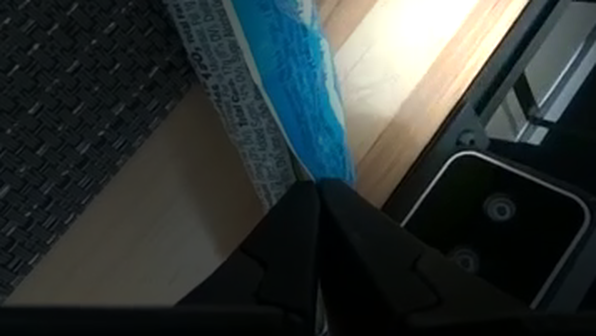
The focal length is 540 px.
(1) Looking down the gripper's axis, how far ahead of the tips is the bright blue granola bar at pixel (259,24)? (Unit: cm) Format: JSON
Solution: {"value_cm": 1.1}
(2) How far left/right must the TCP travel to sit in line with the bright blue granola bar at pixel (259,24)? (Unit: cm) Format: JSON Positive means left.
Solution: {"left_cm": 1.2}
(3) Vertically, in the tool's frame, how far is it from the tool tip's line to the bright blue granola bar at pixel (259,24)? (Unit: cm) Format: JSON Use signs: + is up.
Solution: {"up_cm": 3.5}
